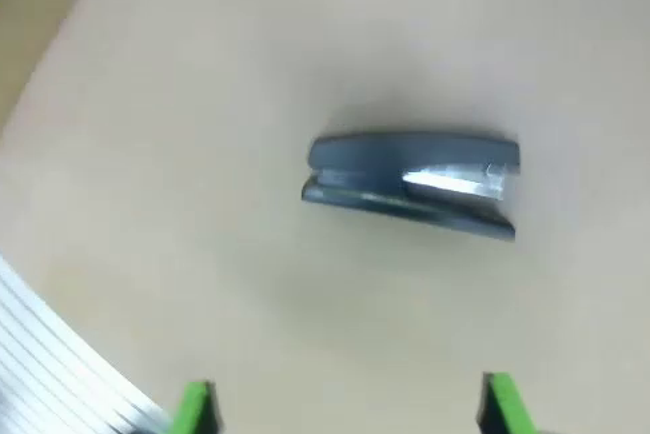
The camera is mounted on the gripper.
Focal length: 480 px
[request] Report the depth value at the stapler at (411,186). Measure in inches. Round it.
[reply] 10
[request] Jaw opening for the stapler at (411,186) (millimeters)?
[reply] 49
